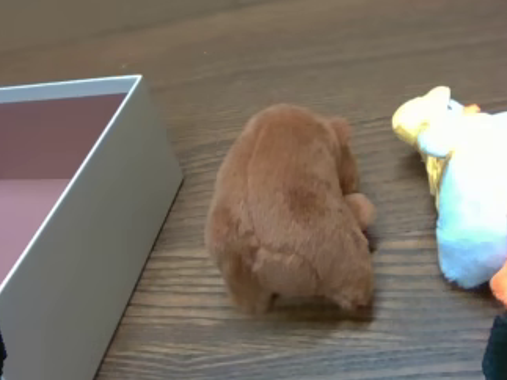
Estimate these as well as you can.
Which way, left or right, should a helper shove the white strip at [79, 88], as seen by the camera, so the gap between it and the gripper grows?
Left
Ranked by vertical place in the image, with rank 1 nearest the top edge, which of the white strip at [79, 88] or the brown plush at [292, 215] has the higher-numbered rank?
The brown plush
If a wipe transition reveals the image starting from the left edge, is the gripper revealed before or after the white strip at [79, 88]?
After
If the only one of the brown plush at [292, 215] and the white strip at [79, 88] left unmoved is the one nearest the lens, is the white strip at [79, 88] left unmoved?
No
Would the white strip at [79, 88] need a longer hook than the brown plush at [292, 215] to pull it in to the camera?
Yes
